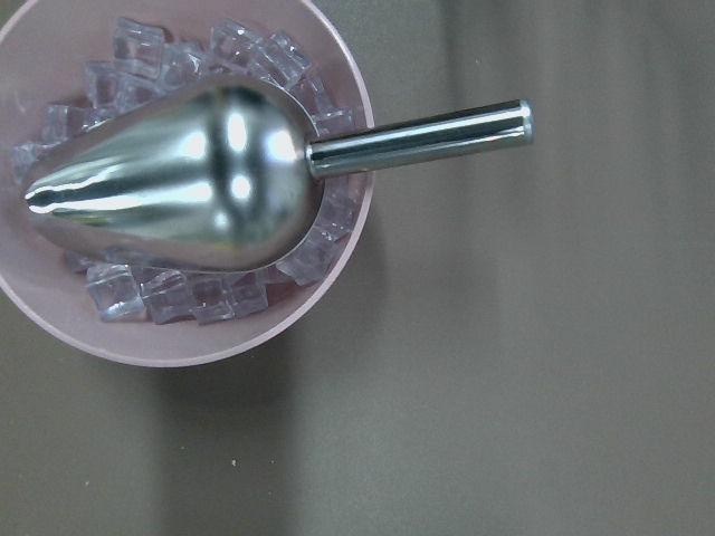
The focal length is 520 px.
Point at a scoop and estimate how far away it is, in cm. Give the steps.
Pixel: (202, 179)
Edge pixels: (272, 263), (282, 91)
Apparent span = sqrt((282 - 272)**2 + (263 - 91)**2) = 172 px
Actual span ~ 8.0 cm
Depth = focal length * actual span / apparent span = 520 * 8.0 / 172 = 24.2 cm
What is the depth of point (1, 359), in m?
0.342
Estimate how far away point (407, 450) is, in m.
0.336
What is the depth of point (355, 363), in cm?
33.7
